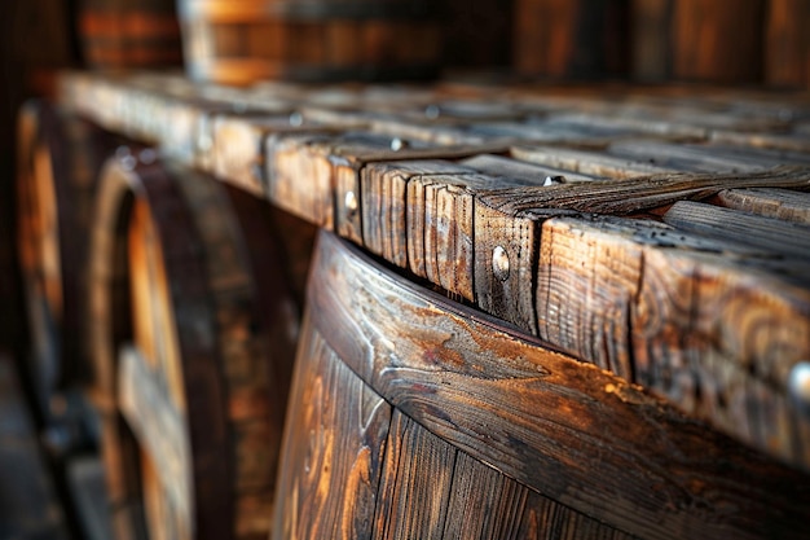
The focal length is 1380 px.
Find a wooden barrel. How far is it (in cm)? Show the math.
Location: (56, 238)
Edge pixels: (45, 417), (58, 109)
Size in the image = sqrt((58 - 45)^2 + (417 - 109)^2) = 308 px
True size: about 58.0 cm
Depth = focal length * true size / size in the image = 1380 * 58.0 / 308 = 259.9 cm
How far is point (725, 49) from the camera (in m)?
2.182
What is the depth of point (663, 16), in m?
2.270
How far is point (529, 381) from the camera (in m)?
0.881
